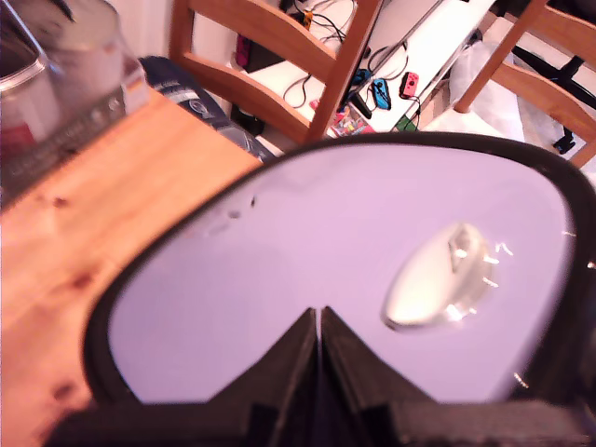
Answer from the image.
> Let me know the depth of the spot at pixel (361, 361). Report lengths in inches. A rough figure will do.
4in
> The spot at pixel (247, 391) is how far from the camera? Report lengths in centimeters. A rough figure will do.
8cm
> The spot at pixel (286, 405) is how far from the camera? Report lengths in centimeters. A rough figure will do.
8cm
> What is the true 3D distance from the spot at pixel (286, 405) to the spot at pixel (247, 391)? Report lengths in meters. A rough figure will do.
0.01m
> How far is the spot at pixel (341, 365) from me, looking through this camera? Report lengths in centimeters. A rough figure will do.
9cm
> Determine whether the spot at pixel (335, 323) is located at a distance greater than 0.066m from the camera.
yep
